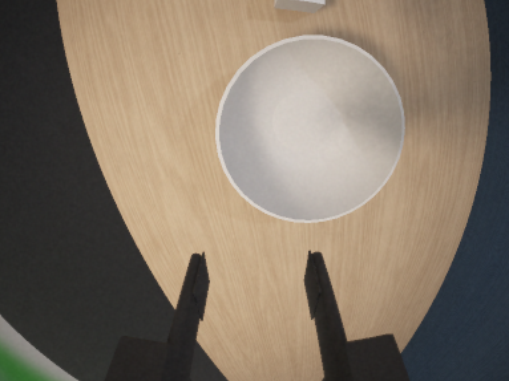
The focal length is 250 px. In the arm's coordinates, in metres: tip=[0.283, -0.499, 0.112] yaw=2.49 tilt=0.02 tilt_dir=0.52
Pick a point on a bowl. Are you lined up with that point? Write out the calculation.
Bowl: at (310, 129)
Where the gripper would land: (256, 148)
Error right in the image ≈ 0.056 m
Error up in the image ≈ 0.016 m
Image right, in the arm's axes = (cos(yaw), sin(yaw)) = (cos(2.49), sin(2.49)) = (-0.795, 0.606)
Image up, in the arm's axes = (-sin(yaw), cos(yaw)) = (-0.606, -0.795)
Move = error right × image right + error up × image up = 0.056 × (-0.795, 0.606) + 0.016 × (-0.606, -0.795) = (-0.054, 0.021) m
New position = tip + move = (0.283, -0.499) + (-0.054, 0.021) = (0.229, -0.478) m
Distance to move = √((-0.054)² + 0.021²) = 0.058 m
Lined up (within 0.02 m)? 0.058 ≥ 0.02, so no
